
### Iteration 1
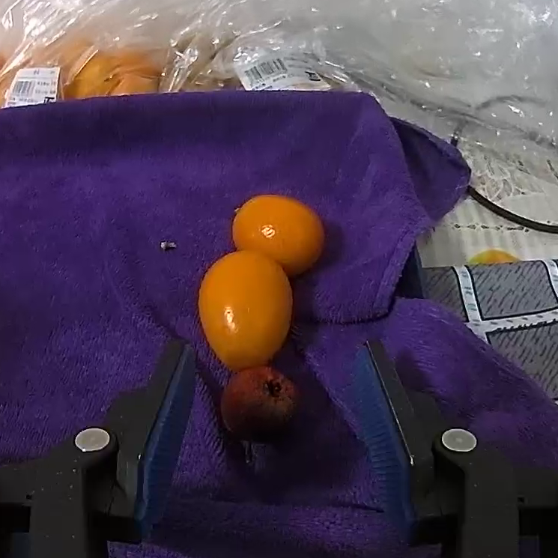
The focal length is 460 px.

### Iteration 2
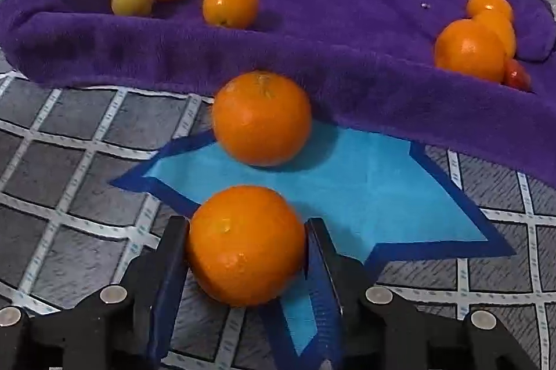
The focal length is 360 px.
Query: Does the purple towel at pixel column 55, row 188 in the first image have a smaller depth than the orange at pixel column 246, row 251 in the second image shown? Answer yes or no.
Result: No.
